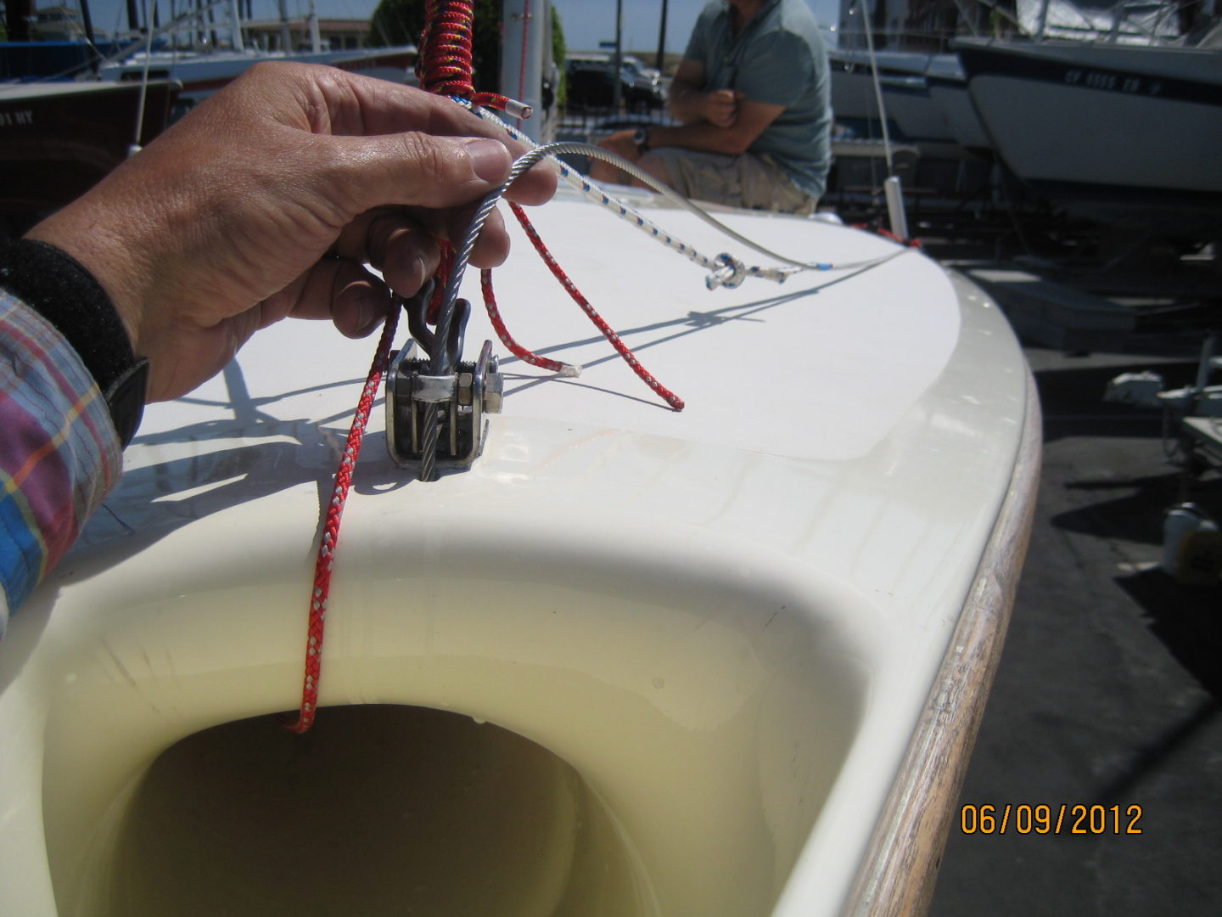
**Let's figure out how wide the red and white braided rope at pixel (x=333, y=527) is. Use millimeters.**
5

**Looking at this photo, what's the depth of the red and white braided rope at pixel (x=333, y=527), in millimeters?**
519

